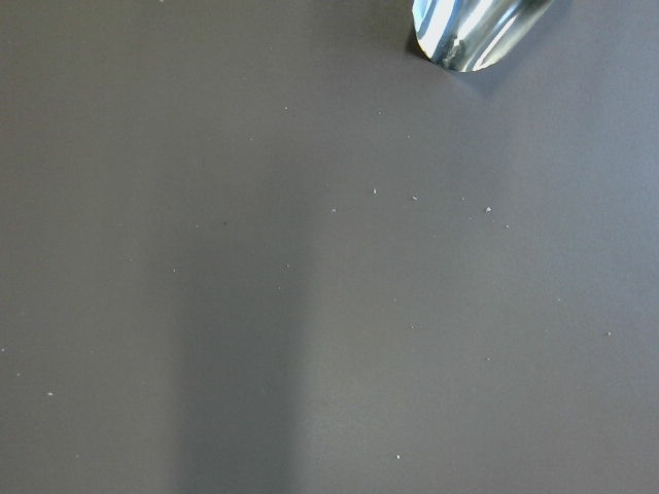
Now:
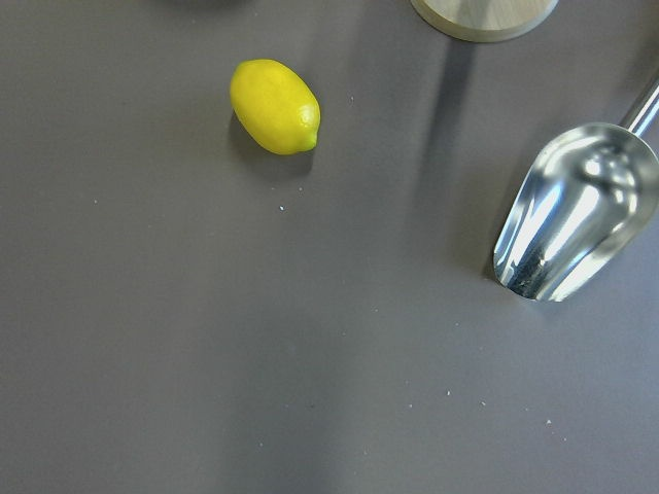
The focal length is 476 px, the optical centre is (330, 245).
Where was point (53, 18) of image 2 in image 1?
out of view
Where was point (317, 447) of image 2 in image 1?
[236, 266]
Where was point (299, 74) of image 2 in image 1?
out of view
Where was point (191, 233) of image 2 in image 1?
[58, 44]
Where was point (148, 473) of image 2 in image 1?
[59, 315]
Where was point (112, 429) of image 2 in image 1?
[11, 274]
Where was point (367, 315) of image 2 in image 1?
[275, 115]
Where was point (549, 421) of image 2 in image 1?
[489, 208]
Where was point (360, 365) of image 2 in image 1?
[274, 173]
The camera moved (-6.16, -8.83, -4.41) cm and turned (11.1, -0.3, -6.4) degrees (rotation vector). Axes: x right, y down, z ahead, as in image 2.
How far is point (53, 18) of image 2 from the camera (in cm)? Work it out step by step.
Same point in image 1: out of view, so can't triangulate
Depth by eye ~ 45.7 cm
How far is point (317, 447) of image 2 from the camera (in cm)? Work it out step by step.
Same point in image 1: (236, 266)
Lens distortion: small
With the camera's turn undone = (236, 266) rotated by (-11.1, 0.3, 6.4) degrees = (229, 349)
Disparity in y = 349 - 447 = -98 px
Pixels from centre = 349 - 245 = 104 px
Depth = (focal length * move down - pixels from centre * move ahead) / disparity = (476 * (-8.83) - 104 * (-4.41)) / (-98) = (-4203.08 - (-458.64)) / (-98) = -3744.44 / (-98) = 38.2 cm
